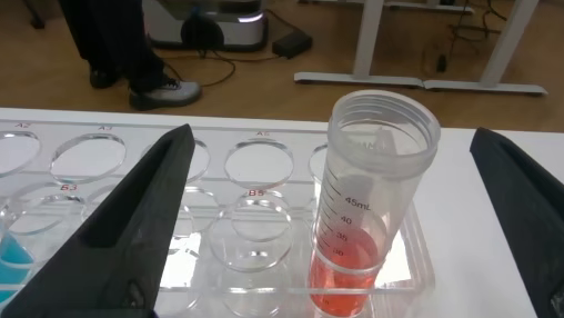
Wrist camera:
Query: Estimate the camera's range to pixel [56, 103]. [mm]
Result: 1455 mm
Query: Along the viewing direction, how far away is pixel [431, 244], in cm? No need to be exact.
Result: 20 cm
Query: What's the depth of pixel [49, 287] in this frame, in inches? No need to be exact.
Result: 3 in
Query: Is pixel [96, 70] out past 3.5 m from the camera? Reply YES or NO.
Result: NO
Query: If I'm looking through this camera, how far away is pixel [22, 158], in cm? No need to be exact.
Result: 24 cm
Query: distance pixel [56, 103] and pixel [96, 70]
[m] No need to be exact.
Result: 0.20 m
